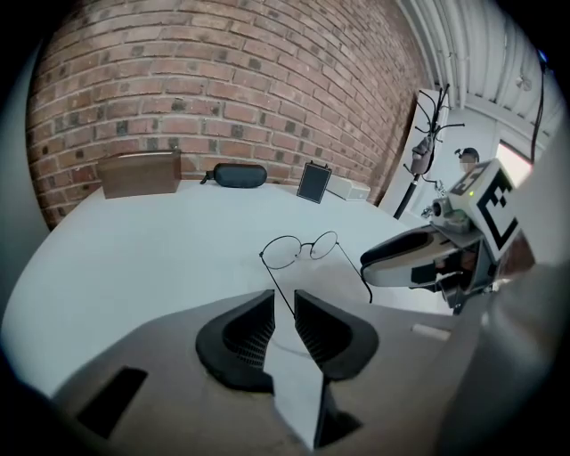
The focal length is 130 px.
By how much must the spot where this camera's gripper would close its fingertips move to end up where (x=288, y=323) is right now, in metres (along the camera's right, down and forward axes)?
(-0.005, 0.051, 0.014)

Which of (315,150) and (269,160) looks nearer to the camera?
(269,160)

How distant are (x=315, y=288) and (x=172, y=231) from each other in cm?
23.9

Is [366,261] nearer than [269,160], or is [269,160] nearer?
[366,261]

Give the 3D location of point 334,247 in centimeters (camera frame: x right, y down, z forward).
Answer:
(9.9, 4.5, 26.1)

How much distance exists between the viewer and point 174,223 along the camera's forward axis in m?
0.20

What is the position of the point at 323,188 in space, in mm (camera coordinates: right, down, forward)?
(124, -120, 421)

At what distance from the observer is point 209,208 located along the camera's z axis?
262mm

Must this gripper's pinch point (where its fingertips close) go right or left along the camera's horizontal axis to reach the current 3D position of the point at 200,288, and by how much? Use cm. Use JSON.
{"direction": "left", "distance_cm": 10.4}

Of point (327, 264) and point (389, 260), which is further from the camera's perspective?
point (327, 264)

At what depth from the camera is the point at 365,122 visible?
0.60 meters

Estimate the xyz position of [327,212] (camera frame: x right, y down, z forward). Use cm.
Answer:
(13.0, -3.9, 40.7)

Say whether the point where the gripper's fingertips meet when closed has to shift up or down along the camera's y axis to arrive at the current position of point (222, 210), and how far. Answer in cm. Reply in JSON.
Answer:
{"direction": "up", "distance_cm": 8.4}

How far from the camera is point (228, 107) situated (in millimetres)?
312

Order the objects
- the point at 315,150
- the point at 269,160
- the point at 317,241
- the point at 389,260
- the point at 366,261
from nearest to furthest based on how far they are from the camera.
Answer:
the point at 389,260 < the point at 366,261 < the point at 317,241 < the point at 269,160 < the point at 315,150

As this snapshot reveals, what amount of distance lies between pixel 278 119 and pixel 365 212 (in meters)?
0.51

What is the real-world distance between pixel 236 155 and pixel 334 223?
1.264 ft

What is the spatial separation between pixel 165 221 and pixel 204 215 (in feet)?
0.24

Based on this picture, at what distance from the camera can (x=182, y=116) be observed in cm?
26.1

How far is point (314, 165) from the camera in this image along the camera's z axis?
0.40 m

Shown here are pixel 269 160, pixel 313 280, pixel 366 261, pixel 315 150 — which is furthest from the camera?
pixel 315 150

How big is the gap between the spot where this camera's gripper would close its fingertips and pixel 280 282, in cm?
6.1

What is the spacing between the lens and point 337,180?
2.051 feet

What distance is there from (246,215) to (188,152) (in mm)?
300

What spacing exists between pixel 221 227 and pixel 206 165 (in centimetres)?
29.2

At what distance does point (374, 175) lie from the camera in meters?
0.95

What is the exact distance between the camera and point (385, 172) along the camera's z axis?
40.59 inches
